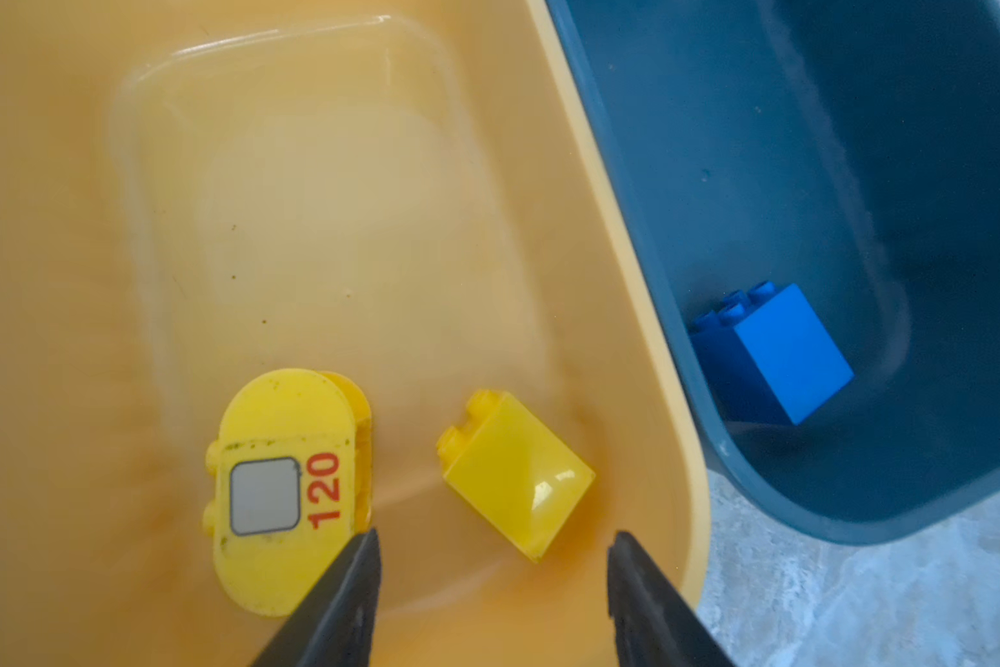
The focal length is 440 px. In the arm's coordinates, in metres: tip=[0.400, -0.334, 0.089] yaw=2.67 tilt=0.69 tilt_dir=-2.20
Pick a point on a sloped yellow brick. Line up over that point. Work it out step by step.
Sloped yellow brick: pixel (516, 476)
Spot straight below the gripper: (473, 516)
Offset right in the picture ≈ 0.014 m
Offset up in the picture ≈ 0.010 m
Picture right, in the arm's axes = (cos(yaw), sin(yaw)) = (cos(2.67), sin(2.67)) = (-0.891, 0.454)
Picture up, in the arm's axes = (-sin(yaw), cos(yaw)) = (-0.454, -0.891)
Move = offset right × picture right + offset up × picture up = 0.014 × (-0.891, 0.454) + 0.010 × (-0.454, -0.891) = (-0.017, -0.003) m
Target = tip + move = (0.400, -0.334) + (-0.017, -0.003) = (0.383, -0.337) m
Distance to move = √((-0.017)² + (-0.003)²) = 0.017 m
Already lined up (within 0.02 m)? 0.017 < 0.02, so yes
